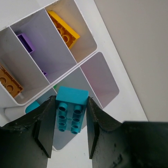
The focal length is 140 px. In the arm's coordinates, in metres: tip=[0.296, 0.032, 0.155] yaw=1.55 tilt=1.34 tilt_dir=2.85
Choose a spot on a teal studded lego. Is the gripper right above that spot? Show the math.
Teal studded lego: pixel (70, 113)
Spot straight below the gripper: (71, 100)
Error right in the picture ~ 0.002 m
Error up in the picture ~ -0.013 m
Picture right, in the arm's axes = (cos(yaw), sin(yaw)) = (cos(1.55), sin(1.55)) = (0.021, 1.000)
Picture up, in the arm's axes = (-sin(yaw), cos(yaw)) = (-1.000, 0.021)
Move = error right * picture right + error up * picture up = 0.002 * (0.021, 1.000) + (-0.013) * (-1.000, 0.021) = (0.013, 0.002) m
Goal = tip + move = (0.296, 0.032) + (0.013, 0.002) = (0.309, 0.034) m
Length of the move = sqrt(0.013**2 + 0.002**2) = 0.013 m
Lined up (within 0.02 m)? 0.013 < 0.02, so yes
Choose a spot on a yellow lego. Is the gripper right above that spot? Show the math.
Yellow lego: pixel (64, 29)
Spot straight below the gripper: (71, 100)
Error right in the picture ~ 0.018 m (as if seen from straight overhead; perspective puts the point's pixel left of the landing spot)
Error up in the picture ~ 0.128 m
Picture right, in the arm's axes = (cos(yaw), sin(yaw)) = (cos(1.55), sin(1.55)) = (0.021, 1.000)
Picture up, in the arm's axes = (-sin(yaw), cos(yaw)) = (-1.000, 0.021)
Move = error right * picture right + error up * picture up = 0.018 * (0.021, 1.000) + 0.128 * (-1.000, 0.021) = (-0.128, 0.021) m
Goal = tip + move = (0.296, 0.032) + (-0.128, 0.021) = (0.168, 0.053) m
Length of the move = sqrt((-0.128)**2 + 0.021**2) = 0.130 m
Lined up (within 0.02 m)? 0.130 >= 0.02, so no
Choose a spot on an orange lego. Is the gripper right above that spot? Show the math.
Orange lego: pixel (4, 78)
Spot straight below the gripper: (71, 100)
Error right in the picture ~ -0.031 m
Error up in the picture ~ 0.047 m
Picture right, in the arm's axes = (cos(yaw), sin(yaw)) = (cos(1.55), sin(1.55)) = (0.021, 1.000)
Picture up, in the arm's axes = (-sin(yaw), cos(yaw)) = (-1.000, 0.021)
Move = error right * picture right + error up * picture up = -0.031 * (0.021, 1.000) + 0.047 * (-1.000, 0.021) = (-0.048, -0.030) m
Goal = tip + move = (0.296, 0.032) + (-0.048, -0.030) = (0.248, 0.002) m
Length of the move = sqrt((-0.048)**2 + (-0.030)**2) = 0.057 m
Lined up (within 0.02 m)? 0.057 >= 0.02, so no
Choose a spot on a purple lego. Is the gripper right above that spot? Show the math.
Purple lego: pixel (26, 41)
Spot straight below the gripper: (71, 100)
Error right in the picture ~ -0.024 m
Error up in the picture ~ 0.101 m
Picture right, in the arm's axes = (cos(yaw), sin(yaw)) = (cos(1.55), sin(1.55)) = (0.021, 1.000)
Picture up, in the arm's axes = (-sin(yaw), cos(yaw)) = (-1.000, 0.021)
Move = error right * picture right + error up * picture up = -0.024 * (0.021, 1.000) + 0.101 * (-1.000, 0.021) = (-0.102, -0.022) m
Goal = tip + move = (0.296, 0.032) + (-0.102, -0.022) = (0.194, 0.010) m
Length of the move = sqrt((-0.102)**2 + (-0.022)**2) = 0.104 m
Lined up (within 0.02 m)? 0.104 >= 0.02, so no
